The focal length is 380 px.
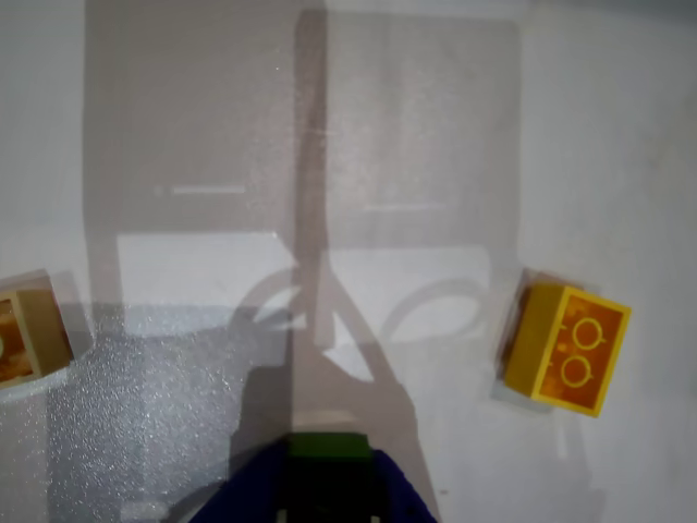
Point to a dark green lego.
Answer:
(325, 442)

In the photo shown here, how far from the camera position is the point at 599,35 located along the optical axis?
107 millimetres

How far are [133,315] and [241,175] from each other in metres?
0.044

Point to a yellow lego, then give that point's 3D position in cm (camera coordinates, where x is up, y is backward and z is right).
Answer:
[566,349], at (-2.2, -10.1, 5.9)

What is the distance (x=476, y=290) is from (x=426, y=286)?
0.048 ft

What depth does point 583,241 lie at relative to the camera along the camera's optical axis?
10.9 centimetres

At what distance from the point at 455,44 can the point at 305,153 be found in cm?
5.0

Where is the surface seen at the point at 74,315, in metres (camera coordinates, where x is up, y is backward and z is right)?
(-0.012, -0.094, -0.067)

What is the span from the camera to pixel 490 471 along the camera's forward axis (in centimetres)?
10.9

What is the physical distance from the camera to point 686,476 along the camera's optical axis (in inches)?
4.61

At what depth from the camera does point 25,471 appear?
9.4cm

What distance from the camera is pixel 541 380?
0.096m

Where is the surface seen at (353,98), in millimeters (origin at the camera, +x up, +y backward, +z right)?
(44, -99, 2)

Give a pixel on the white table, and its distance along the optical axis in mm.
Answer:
[436, 131], 102 mm

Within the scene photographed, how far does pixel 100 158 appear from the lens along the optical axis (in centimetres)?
9.3

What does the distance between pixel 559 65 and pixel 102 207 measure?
0.417 feet

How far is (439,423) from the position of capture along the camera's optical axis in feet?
0.350
